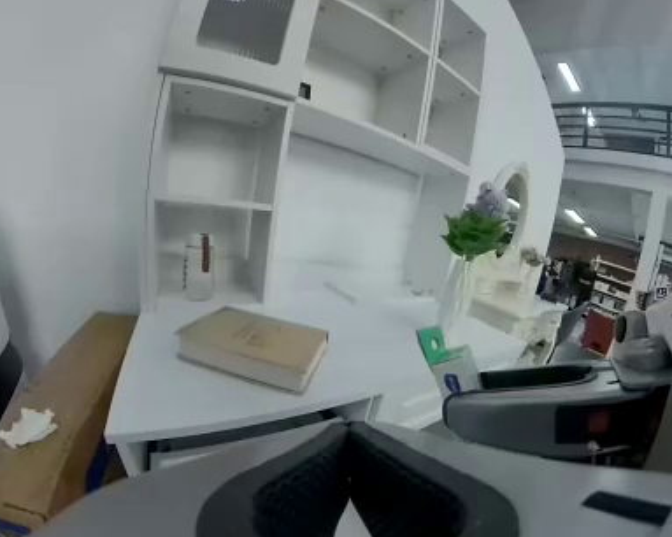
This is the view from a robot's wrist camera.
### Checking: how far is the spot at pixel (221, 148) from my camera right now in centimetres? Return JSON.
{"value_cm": 72.4}

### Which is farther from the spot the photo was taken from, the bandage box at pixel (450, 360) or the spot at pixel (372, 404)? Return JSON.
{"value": "spot at pixel (372, 404)"}

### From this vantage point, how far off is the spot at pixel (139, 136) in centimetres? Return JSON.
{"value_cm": 59.9}

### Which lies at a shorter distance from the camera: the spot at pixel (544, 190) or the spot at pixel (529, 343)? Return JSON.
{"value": "spot at pixel (529, 343)"}

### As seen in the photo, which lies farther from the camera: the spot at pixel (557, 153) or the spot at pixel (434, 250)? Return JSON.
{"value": "spot at pixel (557, 153)"}

